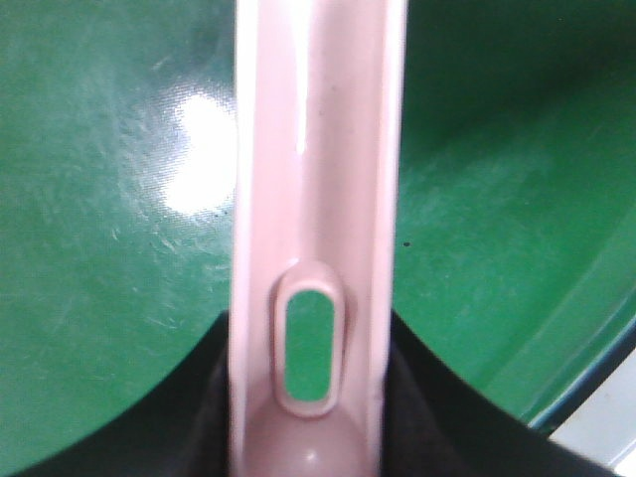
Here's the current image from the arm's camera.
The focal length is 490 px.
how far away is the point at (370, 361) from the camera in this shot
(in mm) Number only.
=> 91
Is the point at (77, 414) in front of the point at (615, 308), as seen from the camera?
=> Nope.
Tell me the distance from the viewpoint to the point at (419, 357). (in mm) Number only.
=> 91
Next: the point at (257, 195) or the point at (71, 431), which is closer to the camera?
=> point at (257, 195)
